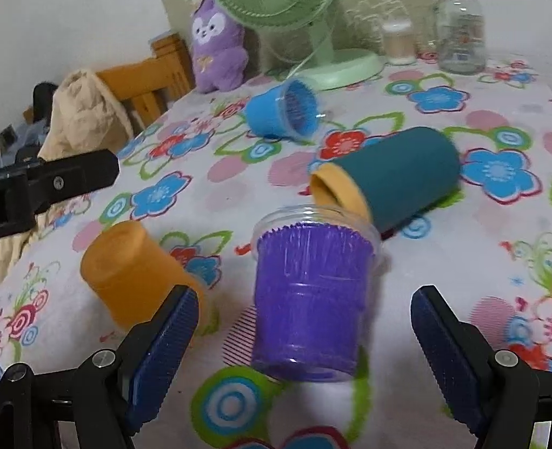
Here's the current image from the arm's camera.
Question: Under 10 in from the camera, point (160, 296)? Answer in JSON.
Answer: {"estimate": true}

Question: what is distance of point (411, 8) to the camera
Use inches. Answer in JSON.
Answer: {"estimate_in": 19.2}

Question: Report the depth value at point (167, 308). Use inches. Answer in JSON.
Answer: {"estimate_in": 4.0}

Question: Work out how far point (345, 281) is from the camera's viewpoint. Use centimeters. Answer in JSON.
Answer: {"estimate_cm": 15.8}

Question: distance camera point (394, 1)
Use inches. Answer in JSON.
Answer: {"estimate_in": 19.3}

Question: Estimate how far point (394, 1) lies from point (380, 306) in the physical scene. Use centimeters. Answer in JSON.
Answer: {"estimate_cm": 56.9}

